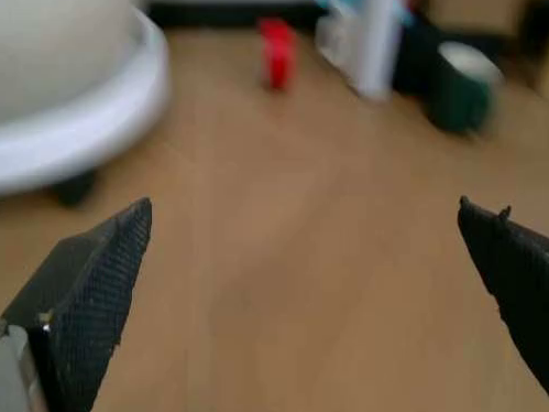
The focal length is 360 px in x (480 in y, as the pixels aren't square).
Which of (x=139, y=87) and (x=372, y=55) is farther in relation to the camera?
(x=372, y=55)

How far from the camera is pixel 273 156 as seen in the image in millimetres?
583

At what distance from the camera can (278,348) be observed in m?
0.38

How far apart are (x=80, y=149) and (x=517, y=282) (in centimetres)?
44.0

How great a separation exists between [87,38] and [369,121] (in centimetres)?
47.6

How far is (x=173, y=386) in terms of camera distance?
345 millimetres

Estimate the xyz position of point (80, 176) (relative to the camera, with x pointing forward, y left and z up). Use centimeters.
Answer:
(45.5, 25.3, 2.8)

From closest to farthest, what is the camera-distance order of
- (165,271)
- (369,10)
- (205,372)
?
(205,372)
(165,271)
(369,10)

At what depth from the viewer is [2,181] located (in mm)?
384

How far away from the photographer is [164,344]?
37.1 cm

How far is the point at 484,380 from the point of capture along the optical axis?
36.6 cm

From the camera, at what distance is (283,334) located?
38.6cm

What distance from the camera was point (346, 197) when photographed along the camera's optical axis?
1.737ft

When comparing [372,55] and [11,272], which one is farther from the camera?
[372,55]

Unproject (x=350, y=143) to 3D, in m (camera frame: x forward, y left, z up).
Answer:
(0.618, -0.131, 0.081)

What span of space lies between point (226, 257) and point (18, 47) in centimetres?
27.6

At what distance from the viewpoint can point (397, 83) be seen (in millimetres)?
709

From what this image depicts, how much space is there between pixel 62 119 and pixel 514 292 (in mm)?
443

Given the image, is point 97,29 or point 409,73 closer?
point 97,29

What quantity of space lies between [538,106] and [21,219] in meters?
0.94

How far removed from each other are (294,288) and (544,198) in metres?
0.42

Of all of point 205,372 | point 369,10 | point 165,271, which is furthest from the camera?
point 369,10

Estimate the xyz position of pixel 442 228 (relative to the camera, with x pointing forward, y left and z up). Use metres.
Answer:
(0.501, -0.235, -0.024)
